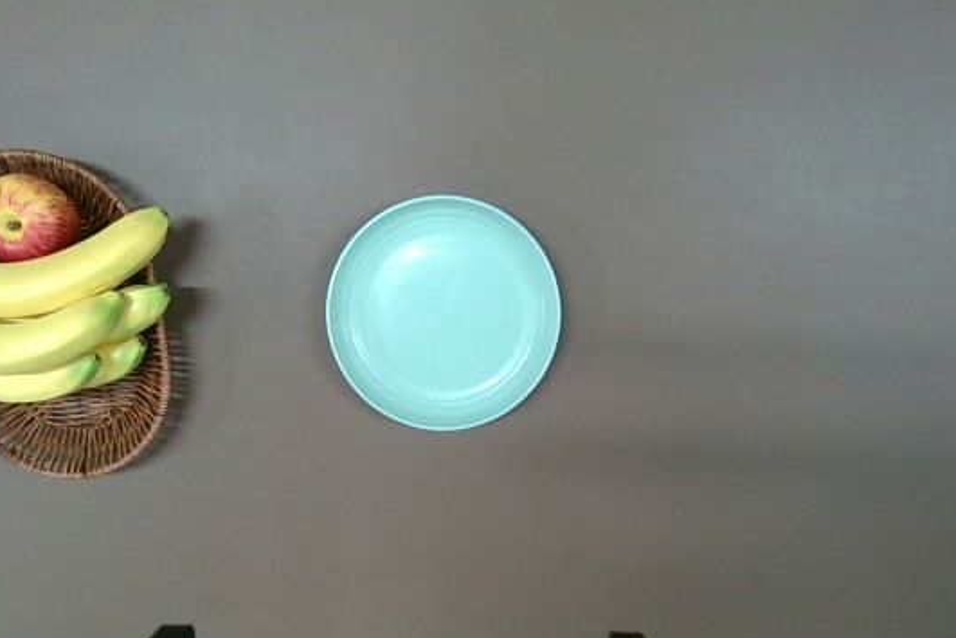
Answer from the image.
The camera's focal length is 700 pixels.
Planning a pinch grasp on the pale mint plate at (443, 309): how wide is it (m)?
0.199 m.
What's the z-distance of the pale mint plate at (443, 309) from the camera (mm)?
609 mm.
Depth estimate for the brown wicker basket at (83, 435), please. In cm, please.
63.8 cm.
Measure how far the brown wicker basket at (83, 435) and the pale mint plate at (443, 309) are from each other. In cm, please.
35.1 cm.
